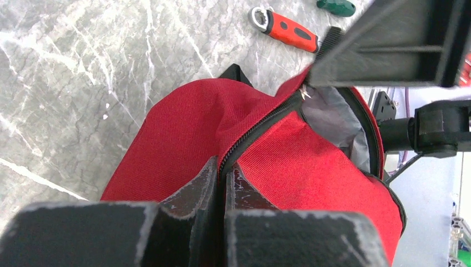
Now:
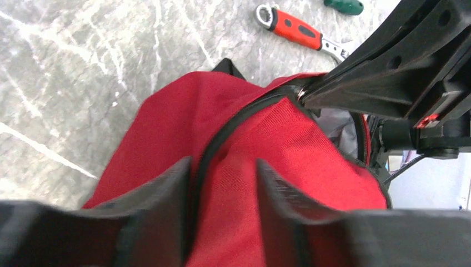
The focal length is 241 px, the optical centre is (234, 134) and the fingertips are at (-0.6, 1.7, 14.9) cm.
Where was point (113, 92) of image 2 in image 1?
[102, 103]
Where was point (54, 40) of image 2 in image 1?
[34, 48]
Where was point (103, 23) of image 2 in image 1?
[89, 28]
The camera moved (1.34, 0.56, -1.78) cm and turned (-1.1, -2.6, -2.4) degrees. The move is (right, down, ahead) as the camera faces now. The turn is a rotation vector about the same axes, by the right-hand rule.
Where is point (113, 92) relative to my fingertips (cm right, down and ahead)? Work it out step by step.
Match in image 1: (102, 103)
Lens distortion: small
With the camera's turn undone = (102, 103) rotated by (1.1, 2.6, 2.4) degrees = (117, 94)
Parallax in x = 117 − 113 = 4 px, too small to triangulate
Depth ≈ 24.2 cm
Right of the camera ≈ -12.4 cm
Down from the camera ≈ -4.4 cm
Offset = (right, down, depth) − fingertips = (-12.4, -4.4, 24.2) − (-0.6, 1.7, 14.9) = (-11.8, -6.1, 9.3) cm
Between the fingers? no
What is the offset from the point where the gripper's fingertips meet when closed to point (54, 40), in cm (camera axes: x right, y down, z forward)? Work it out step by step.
Match in image 1: (34, 48)
Lens distortion: small
With the camera's turn undone = (34, 48) rotated by (1.1, 2.6, 2.4) degrees = (54, 38)
Parallax in y = 38 − 40 = -2 px, too small to triangulate
Depth ≈ 21.8 cm
Right of the camera ≈ -16.6 cm
Down from the camera ≈ -8.6 cm
Offset = (right, down, depth) − fingertips = (-16.6, -8.6, 21.8) − (-0.6, 1.7, 14.9) = (-16.0, -10.3, 6.9) cm
Between the fingers? no
